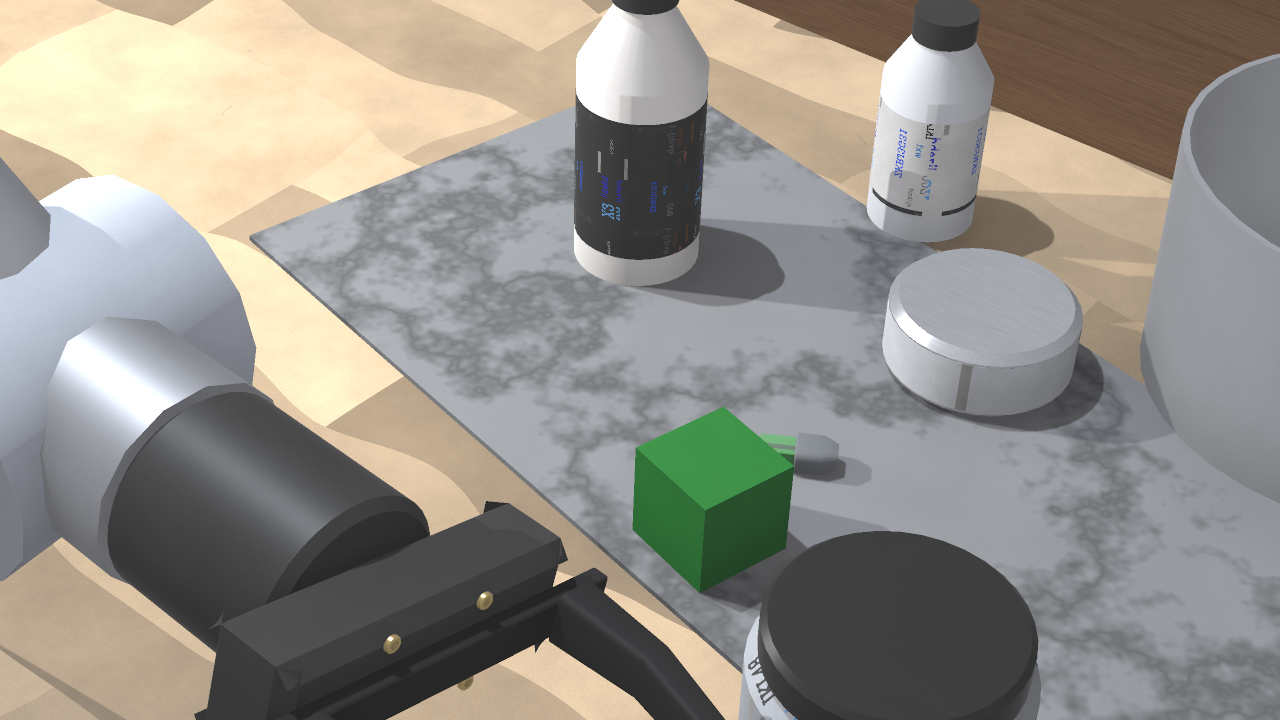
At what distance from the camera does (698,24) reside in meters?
1.159

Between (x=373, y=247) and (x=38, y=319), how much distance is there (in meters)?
0.411

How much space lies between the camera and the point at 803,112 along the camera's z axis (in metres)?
1.089

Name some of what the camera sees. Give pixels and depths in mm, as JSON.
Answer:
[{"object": "bottle", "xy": [931, 126], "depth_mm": 953}, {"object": "plug", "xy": [806, 452], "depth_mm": 852}]

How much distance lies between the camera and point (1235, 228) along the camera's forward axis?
810mm

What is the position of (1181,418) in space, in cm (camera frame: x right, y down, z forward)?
(23.2, 2.5, 87.9)

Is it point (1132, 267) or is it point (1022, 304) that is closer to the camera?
point (1022, 304)

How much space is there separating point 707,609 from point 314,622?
12.27 inches

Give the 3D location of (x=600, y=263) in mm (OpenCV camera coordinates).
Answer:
(-18, -45, 957)

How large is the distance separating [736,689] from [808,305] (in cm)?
24.0

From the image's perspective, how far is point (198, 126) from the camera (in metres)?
1.060

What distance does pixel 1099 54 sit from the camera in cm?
303.7

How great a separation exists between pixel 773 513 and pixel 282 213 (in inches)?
12.89

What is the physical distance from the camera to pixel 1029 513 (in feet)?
2.767

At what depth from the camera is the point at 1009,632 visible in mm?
596

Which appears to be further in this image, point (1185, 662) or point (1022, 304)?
point (1022, 304)

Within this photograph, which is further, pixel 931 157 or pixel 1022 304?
pixel 931 157

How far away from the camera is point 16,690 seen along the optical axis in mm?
755
